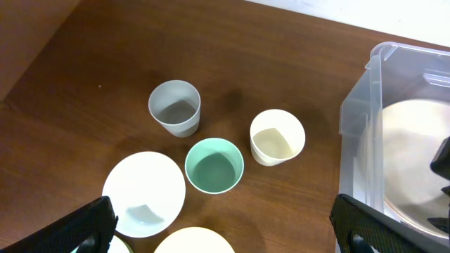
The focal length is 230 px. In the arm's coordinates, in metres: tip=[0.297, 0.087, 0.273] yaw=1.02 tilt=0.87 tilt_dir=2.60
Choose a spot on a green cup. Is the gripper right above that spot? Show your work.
Green cup: pixel (214, 159)
Where the gripper would land: (225, 222)
Error right in the picture ~ -0.018 m
Error up in the picture ~ 0.097 m
Picture right, in the arm's axes = (cos(yaw), sin(yaw)) = (cos(1.02), sin(1.02)) = (0.523, 0.852)
Picture up, in the arm's axes = (-sin(yaw), cos(yaw)) = (-0.852, 0.523)
Move = error right * picture right + error up * picture up = -0.018 * (0.523, 0.852) + 0.097 * (-0.852, 0.523) = (-0.092, 0.035) m
New position = tip + move = (0.297, 0.087) + (-0.092, 0.035) = (0.205, 0.122) m
Length of the move = sqrt((-0.092)**2 + 0.035**2) = 0.098 m
Lined up (within 0.02 m)? 0.098 >= 0.02, so no
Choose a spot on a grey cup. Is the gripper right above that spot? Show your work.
Grey cup: pixel (174, 100)
Where the gripper would land: (225, 222)
Error right in the picture ~ -0.090 m
Error up in the picture ~ 0.191 m
Picture right, in the arm's axes = (cos(yaw), sin(yaw)) = (cos(1.02), sin(1.02)) = (0.523, 0.852)
Picture up, in the arm's axes = (-sin(yaw), cos(yaw)) = (-0.852, 0.523)
Move = error right * picture right + error up * picture up = -0.090 * (0.523, 0.852) + 0.191 * (-0.852, 0.523) = (-0.210, 0.023) m
New position = tip + move = (0.297, 0.087) + (-0.210, 0.023) = (0.087, 0.110) m
Length of the move = sqrt((-0.210)**2 + 0.023**2) = 0.211 m
Lined up (within 0.02 m)? 0.211 >= 0.02, so no
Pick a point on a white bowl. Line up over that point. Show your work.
White bowl: pixel (144, 188)
Where the gripper would land: (225, 222)
Error right in the picture ~ -0.134 m
Error up in the picture ~ 0.049 m
Picture right, in the arm's axes = (cos(yaw), sin(yaw)) = (cos(1.02), sin(1.02)) = (0.523, 0.852)
Picture up, in the arm's axes = (-sin(yaw), cos(yaw)) = (-0.852, 0.523)
Move = error right * picture right + error up * picture up = -0.134 * (0.523, 0.852) + 0.049 * (-0.852, 0.523) = (-0.112, -0.089) m
New position = tip + move = (0.297, 0.087) + (-0.112, -0.089) = (0.185, -0.002) m
Length of the move = sqrt((-0.112)**2 + (-0.089)**2) = 0.143 m
Lined up before moving (within 0.02 m)? 0.143 >= 0.02, so no
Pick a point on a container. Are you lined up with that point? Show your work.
Container: pixel (406, 74)
Where the gripper would land: (225, 222)
Error right in the picture ~ 0.272 m
Error up in the picture ~ 0.206 m
Picture right, in the arm's axes = (cos(yaw), sin(yaw)) = (cos(1.02), sin(1.02)) = (0.523, 0.852)
Picture up, in the arm's axes = (-sin(yaw), cos(yaw)) = (-0.852, 0.523)
Move = error right * picture right + error up * picture up = 0.272 * (0.523, 0.852) + 0.206 * (-0.852, 0.523) = (-0.033, 0.339) m
New position = tip + move = (0.297, 0.087) + (-0.033, 0.339) = (0.264, 0.426) m
Length of the move = sqrt((-0.033)**2 + 0.339**2) = 0.341 m
Lined up (within 0.02 m)? 0.341 >= 0.02, so no
